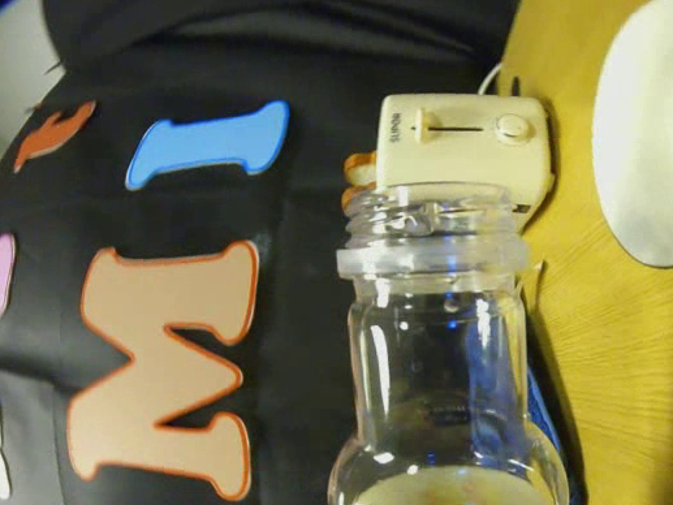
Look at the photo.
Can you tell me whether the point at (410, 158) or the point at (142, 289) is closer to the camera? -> point at (410, 158)
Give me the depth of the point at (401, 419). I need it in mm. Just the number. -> 77
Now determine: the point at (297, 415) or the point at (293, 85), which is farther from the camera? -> point at (293, 85)
